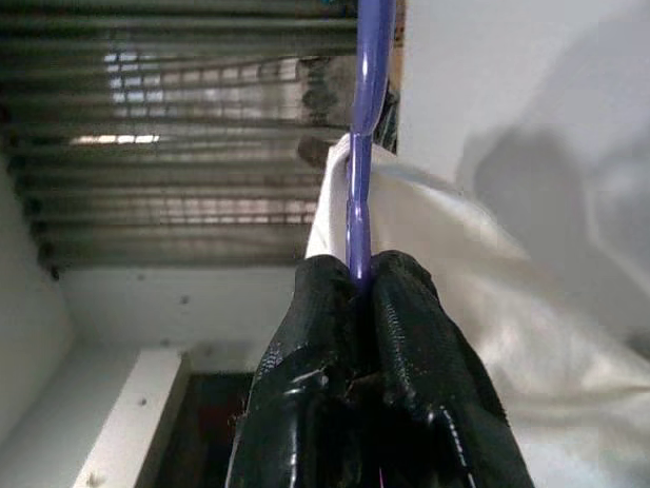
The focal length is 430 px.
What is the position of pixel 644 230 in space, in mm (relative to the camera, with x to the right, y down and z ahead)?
(124, -5, 162)

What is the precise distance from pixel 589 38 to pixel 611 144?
0.053 meters

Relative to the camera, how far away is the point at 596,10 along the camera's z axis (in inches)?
7.32

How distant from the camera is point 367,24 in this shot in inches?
3.24

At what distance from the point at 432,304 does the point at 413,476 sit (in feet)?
0.091

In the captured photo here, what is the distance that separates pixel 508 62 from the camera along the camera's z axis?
271 mm

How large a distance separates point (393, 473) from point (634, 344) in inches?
5.28

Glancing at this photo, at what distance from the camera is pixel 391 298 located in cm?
7.6

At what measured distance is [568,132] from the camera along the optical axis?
0.209 metres

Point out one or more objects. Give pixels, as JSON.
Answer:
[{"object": "purple hanger", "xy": [367, 116]}]

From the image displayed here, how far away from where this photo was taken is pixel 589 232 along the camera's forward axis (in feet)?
0.619

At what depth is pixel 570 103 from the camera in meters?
0.207

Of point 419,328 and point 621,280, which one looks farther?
point 621,280

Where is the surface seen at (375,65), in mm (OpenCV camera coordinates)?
(10, -36, 84)

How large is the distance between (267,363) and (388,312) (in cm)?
2.2

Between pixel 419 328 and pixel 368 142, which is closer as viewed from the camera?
pixel 419 328

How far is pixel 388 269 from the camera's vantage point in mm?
86

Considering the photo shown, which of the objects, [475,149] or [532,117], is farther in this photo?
[475,149]
